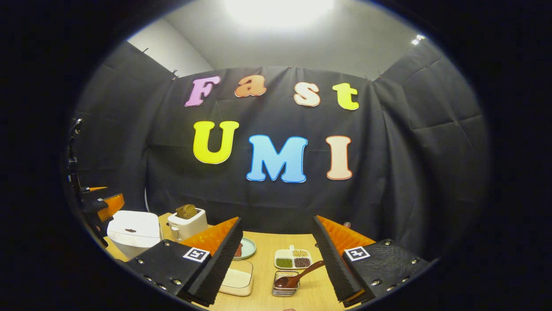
[request] What's the range from the camera to the pale plate at (248, 249)?
[reply] 496 millimeters.
[request] How do point (294, 80) and the white toaster at (186, 218) compare, which is closer to the camera?
[reply] The white toaster at (186, 218).
[request] Which is closer to where the photo was taken from, the wooden table at (267, 244) or point (189, 155)?
[reply] The wooden table at (267, 244).
